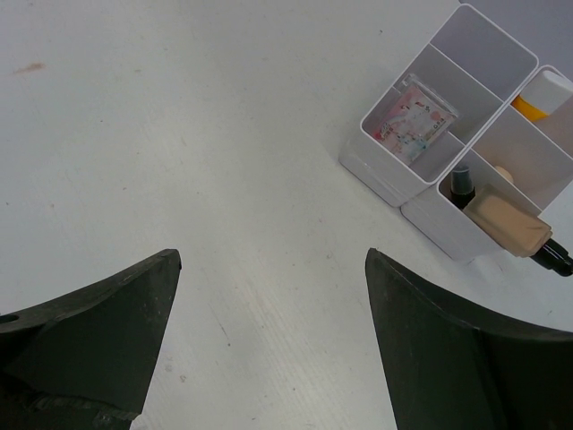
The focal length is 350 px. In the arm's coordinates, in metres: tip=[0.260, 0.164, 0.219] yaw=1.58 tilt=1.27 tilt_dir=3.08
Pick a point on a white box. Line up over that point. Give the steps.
White box: at (380, 179)
Where the gripper would land: (234, 313)
Error right in the picture ~ 0.145 m
Error up in the picture ~ 0.141 m
Picture right, in the arm's axes = (cos(yaw), sin(yaw)) = (cos(1.58), sin(1.58)) = (-0.009, 1.000)
Picture up, in the arm's axes = (-sin(yaw), cos(yaw)) = (-1.000, -0.009)
Move = error right * picture right + error up * picture up = 0.145 * (-0.009, 1.000) + 0.141 * (-1.000, -0.009) = (-0.142, 0.144) m
Target = tip + move = (0.260, 0.164) + (-0.142, 0.144) = (0.118, 0.308) m
Length of the move = sqrt((-0.142)**2 + 0.144**2) = 0.202 m
Lined up before the move (within 0.02 m)? 0.202 >= 0.02, so no
